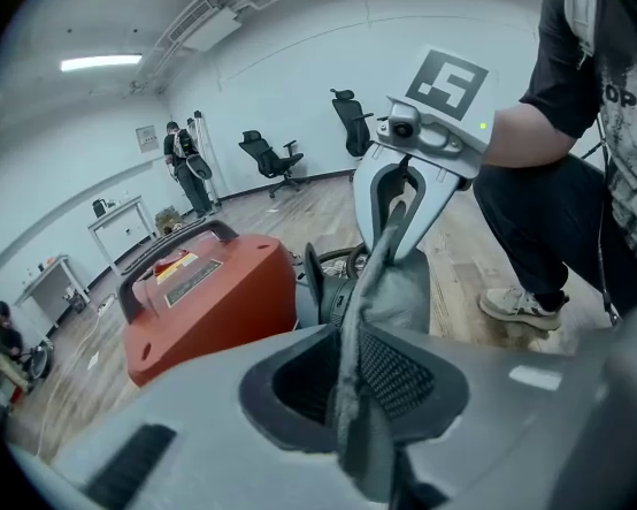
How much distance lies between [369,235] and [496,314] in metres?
0.593

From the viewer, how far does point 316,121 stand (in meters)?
2.189

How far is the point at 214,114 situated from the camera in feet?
8.442

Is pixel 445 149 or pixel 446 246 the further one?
pixel 446 246

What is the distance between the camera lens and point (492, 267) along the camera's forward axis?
511 mm

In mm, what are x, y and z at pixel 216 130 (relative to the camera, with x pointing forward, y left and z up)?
(2779, 2120, 2417)

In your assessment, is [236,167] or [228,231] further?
[236,167]

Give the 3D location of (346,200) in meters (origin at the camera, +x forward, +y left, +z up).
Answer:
(1.573, -0.262, 0.515)

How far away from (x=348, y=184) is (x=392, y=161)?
2093 mm

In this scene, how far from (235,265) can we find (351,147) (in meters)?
2.153

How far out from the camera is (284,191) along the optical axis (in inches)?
103.53

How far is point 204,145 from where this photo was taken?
9.988ft

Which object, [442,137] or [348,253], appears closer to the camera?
[442,137]

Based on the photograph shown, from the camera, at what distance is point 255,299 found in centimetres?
15.4

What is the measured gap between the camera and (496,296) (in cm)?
38.1

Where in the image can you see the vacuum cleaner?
(206, 294)

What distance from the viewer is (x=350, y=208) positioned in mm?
1397

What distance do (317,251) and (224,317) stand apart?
2.875 ft
